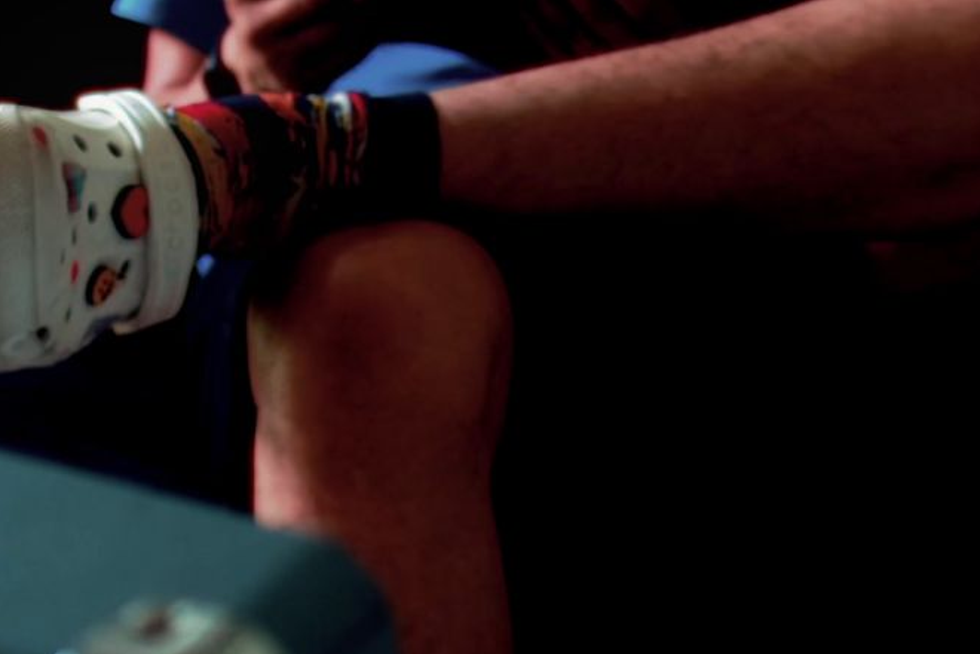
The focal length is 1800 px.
**Question:** What's the distance from my viewpoint to the patterned ankle sock? Roughly is fine.
**Answer:** Measured from the camera, the patterned ankle sock is 75 centimetres away.

